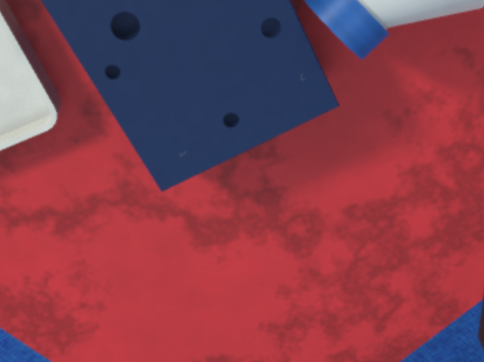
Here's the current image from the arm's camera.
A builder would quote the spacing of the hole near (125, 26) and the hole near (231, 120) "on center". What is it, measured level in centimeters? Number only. 5.2
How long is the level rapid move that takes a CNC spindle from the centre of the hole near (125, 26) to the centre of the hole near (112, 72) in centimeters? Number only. 1.7
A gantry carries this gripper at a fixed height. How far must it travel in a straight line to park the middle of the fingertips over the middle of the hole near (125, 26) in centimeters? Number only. 2.5
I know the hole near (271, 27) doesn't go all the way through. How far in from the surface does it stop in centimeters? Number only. 0.4
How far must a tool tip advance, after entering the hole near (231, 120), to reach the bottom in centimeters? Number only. 0.5
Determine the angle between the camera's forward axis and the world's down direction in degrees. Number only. 28
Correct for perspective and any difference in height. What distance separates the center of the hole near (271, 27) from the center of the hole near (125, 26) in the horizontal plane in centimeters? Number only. 5.1
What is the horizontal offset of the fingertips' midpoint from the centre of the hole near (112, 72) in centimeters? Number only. 3.3
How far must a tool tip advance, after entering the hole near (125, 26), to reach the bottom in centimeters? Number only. 0.7
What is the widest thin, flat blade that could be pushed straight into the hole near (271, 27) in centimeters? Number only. 0.7
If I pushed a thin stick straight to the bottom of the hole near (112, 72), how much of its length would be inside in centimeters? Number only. 0.4
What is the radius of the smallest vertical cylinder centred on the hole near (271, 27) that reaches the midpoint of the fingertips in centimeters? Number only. 2.6
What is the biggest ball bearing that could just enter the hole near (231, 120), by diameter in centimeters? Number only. 0.6
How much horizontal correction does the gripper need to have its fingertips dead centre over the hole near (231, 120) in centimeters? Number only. 3.4
